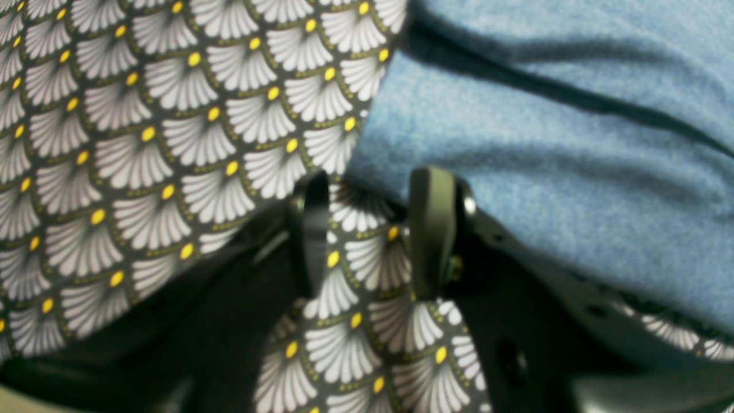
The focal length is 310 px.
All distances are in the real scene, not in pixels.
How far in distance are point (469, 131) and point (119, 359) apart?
13.6 centimetres

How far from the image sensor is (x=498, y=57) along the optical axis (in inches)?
5.79

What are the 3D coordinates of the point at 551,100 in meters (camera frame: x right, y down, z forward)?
(0.087, -0.053, 0.151)

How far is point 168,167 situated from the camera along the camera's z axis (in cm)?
13.8

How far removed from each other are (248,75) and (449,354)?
0.511ft

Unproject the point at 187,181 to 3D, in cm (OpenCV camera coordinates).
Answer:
(-8.2, -1.2, 13.7)

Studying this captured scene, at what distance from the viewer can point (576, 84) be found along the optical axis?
149 mm

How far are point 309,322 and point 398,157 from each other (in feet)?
0.259

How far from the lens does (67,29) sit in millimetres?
145

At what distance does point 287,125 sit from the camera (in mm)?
145

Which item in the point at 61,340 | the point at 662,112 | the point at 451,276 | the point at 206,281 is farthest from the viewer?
the point at 662,112

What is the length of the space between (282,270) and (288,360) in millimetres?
58

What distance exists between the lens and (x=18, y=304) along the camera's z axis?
124mm

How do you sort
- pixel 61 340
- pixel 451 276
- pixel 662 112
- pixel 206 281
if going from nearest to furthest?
1. pixel 206 281
2. pixel 451 276
3. pixel 61 340
4. pixel 662 112

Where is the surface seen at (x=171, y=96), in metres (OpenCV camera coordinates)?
(-0.093, -0.052, 0.143)

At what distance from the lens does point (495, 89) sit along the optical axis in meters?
0.151

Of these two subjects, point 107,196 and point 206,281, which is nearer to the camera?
point 206,281

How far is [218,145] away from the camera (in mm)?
141

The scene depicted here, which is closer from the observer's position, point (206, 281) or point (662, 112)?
point (206, 281)

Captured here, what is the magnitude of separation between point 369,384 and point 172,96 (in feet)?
0.507

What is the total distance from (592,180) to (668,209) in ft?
0.127

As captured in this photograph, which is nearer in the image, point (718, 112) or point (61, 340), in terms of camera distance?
point (61, 340)

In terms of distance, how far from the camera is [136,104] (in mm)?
141
